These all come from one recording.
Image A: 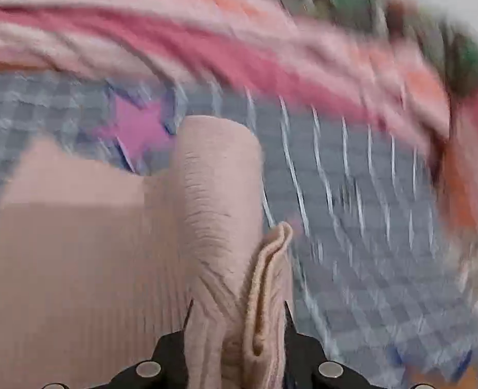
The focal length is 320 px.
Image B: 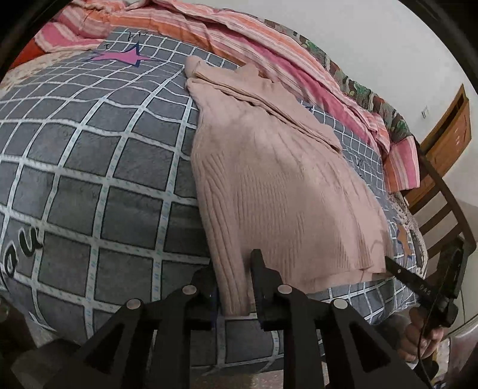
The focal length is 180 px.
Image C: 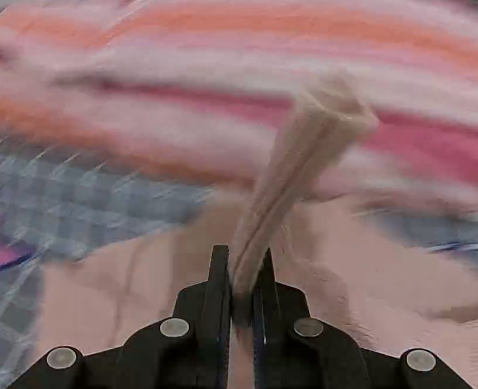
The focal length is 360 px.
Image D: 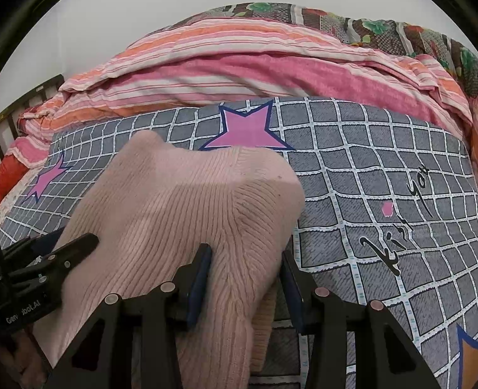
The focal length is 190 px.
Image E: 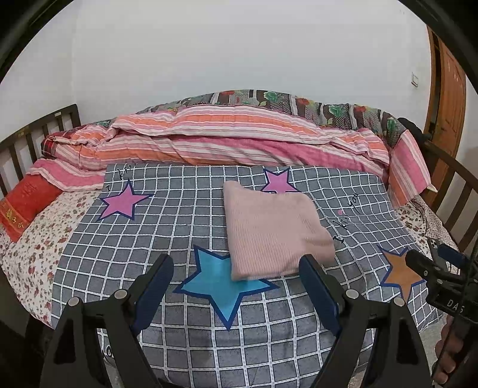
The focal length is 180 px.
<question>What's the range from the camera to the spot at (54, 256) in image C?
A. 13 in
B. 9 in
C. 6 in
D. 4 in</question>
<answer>A. 13 in</answer>
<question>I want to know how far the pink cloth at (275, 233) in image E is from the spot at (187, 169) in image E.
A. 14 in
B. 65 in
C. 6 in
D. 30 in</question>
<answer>A. 14 in</answer>
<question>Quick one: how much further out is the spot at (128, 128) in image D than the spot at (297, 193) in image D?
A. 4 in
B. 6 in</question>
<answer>B. 6 in</answer>
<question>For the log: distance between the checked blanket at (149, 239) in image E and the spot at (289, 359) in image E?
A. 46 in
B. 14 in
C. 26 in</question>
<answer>B. 14 in</answer>
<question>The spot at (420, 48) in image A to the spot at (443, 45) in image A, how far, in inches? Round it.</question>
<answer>2 in</answer>
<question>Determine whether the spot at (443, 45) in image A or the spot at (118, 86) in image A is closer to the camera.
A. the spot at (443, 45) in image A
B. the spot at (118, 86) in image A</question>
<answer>B. the spot at (118, 86) in image A</answer>
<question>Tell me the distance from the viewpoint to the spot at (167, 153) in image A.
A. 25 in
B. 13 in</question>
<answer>B. 13 in</answer>
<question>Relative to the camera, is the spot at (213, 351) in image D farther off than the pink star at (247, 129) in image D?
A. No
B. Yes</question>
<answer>A. No</answer>
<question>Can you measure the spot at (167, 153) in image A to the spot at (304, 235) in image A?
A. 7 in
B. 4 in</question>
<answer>A. 7 in</answer>
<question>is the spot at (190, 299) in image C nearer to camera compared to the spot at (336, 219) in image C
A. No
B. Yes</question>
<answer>B. Yes</answer>
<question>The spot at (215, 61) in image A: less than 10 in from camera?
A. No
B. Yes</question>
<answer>A. No</answer>
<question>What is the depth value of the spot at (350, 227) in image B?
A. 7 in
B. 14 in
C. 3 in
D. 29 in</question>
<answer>A. 7 in</answer>
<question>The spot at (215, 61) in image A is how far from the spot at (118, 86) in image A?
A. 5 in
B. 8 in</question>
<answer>A. 5 in</answer>
